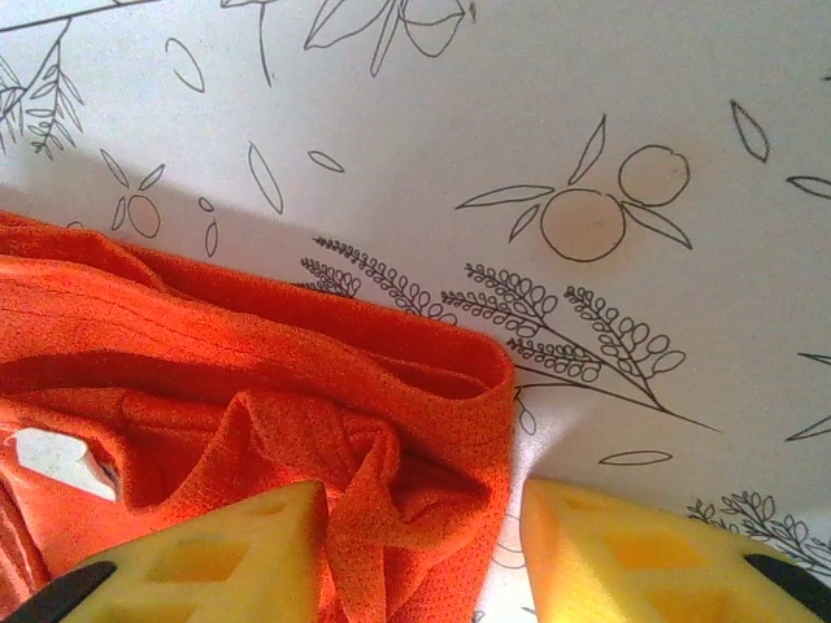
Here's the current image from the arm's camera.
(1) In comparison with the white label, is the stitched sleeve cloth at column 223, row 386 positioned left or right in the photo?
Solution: right
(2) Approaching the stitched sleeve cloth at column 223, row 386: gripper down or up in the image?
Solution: up
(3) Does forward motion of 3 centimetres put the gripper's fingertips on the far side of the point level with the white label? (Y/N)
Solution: Y.
